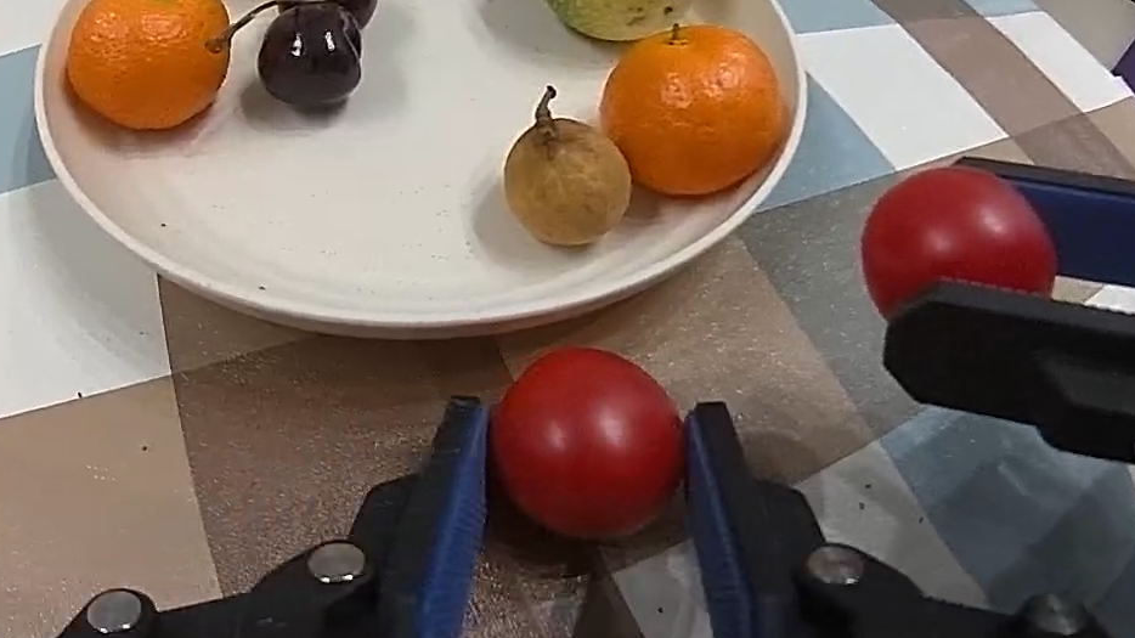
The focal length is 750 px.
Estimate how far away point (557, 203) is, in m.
0.15
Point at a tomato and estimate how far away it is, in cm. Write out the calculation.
Position in the image: (582, 433)
Opposite edges: (509, 389), (666, 499)
Span in pixels = sqrt((666 - 509)**2 + (499 - 389)**2) = 192 px
Actual span ~ 3.0 cm
Distance from the camera = focal length * actual span / span in pixels = 750 * 3.0 / 192 = 11.7 cm
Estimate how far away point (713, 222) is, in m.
0.15
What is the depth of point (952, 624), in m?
0.07
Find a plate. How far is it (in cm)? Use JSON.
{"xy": [366, 214], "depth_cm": 16.0}
